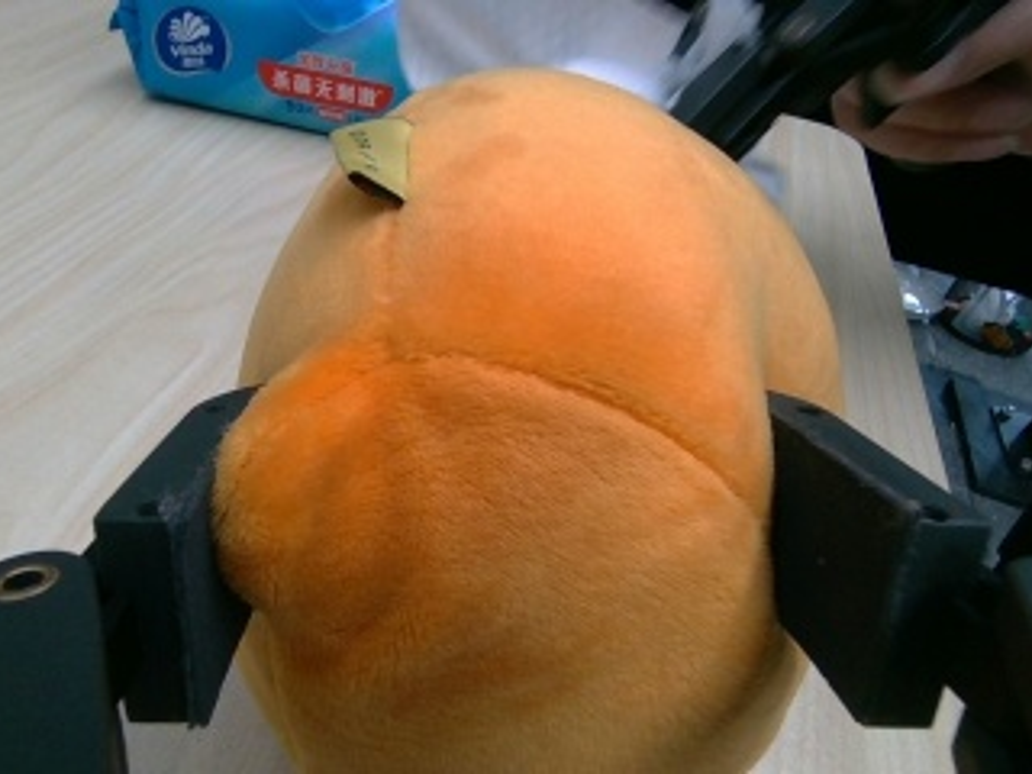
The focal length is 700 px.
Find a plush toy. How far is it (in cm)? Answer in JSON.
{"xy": [530, 330], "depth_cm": 6.7}
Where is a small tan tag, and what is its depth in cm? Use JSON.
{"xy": [369, 143], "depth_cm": 7.8}
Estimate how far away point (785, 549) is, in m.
0.080
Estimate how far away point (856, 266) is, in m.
0.303
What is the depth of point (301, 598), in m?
0.070
